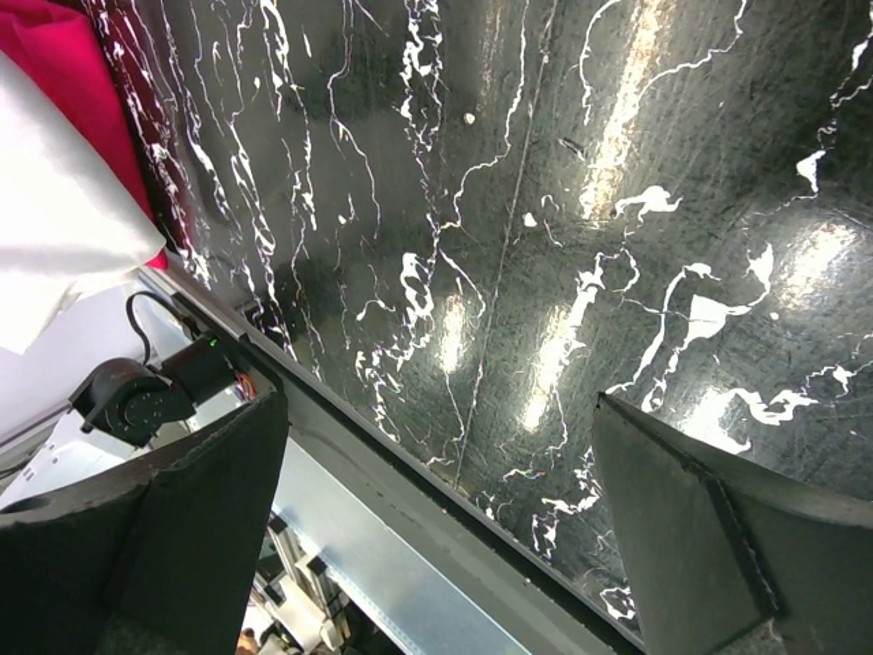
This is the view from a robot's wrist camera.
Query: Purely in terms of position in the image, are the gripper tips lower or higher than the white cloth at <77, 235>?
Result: Lower
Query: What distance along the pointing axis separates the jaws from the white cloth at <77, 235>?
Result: Approximately 26.2 centimeters
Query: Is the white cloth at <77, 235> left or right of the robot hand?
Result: Left
